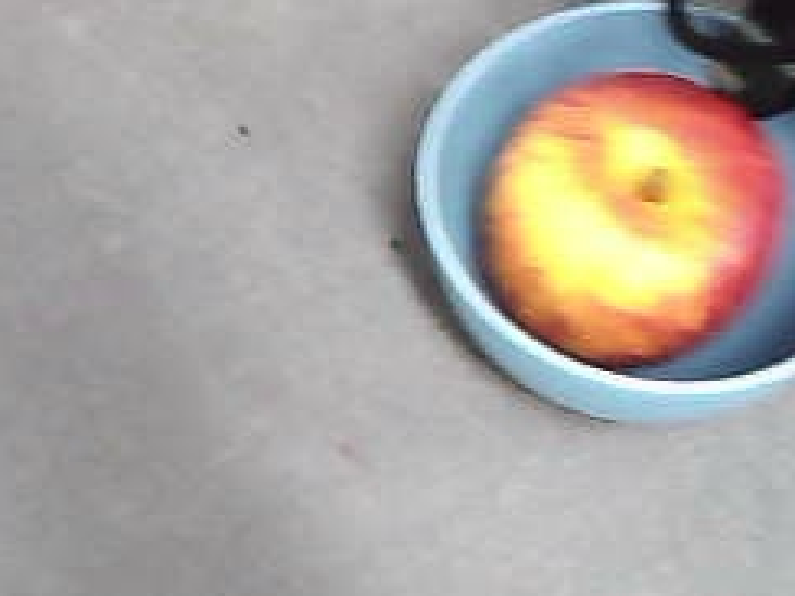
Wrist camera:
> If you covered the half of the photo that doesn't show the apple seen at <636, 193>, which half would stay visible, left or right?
right
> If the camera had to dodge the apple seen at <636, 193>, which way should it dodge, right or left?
left
